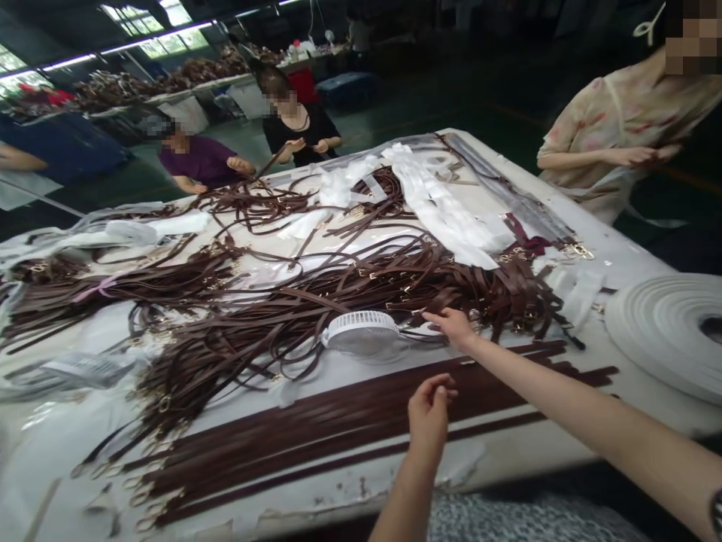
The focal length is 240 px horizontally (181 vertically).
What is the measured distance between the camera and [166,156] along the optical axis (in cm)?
190.9

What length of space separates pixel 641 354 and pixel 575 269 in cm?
31.5

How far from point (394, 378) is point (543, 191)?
1.104 meters

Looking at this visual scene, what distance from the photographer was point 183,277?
1014 mm

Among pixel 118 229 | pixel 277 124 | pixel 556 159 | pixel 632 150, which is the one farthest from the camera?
pixel 277 124

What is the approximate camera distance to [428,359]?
24.35 inches

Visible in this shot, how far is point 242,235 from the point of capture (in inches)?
50.67

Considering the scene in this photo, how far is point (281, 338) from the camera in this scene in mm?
785

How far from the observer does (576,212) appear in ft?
2.622

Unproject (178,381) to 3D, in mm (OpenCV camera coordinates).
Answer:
(-514, 422, 744)

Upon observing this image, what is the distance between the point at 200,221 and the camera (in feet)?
4.924

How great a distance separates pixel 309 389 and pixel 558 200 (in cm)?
123.3

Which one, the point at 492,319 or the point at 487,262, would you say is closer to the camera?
the point at 492,319

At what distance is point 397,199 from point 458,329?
2.857ft

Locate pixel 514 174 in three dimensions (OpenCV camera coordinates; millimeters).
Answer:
(739, -620, 1067)

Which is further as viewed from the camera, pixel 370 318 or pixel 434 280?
pixel 434 280

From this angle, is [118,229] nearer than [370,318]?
No

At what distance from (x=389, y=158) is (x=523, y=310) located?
1376 millimetres

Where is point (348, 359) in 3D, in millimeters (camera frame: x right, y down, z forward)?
(-31, 335, 675)

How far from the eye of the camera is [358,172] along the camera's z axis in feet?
4.331

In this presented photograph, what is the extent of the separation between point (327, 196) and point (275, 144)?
92.8cm

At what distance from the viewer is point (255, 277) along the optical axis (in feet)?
3.363

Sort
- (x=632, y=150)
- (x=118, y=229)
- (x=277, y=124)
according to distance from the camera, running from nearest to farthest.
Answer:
(x=632, y=150)
(x=118, y=229)
(x=277, y=124)
